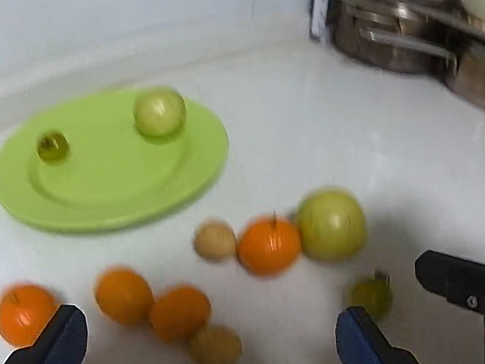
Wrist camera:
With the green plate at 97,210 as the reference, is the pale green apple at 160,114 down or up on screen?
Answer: Up.
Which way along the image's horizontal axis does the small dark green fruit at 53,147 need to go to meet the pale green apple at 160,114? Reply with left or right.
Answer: Right.
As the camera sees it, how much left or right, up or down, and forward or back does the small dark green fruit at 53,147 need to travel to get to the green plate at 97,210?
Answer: 5.8 centimetres to the right, then 5.8 centimetres down, then 4.4 centimetres back.
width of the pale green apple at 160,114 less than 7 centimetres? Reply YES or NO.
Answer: YES.
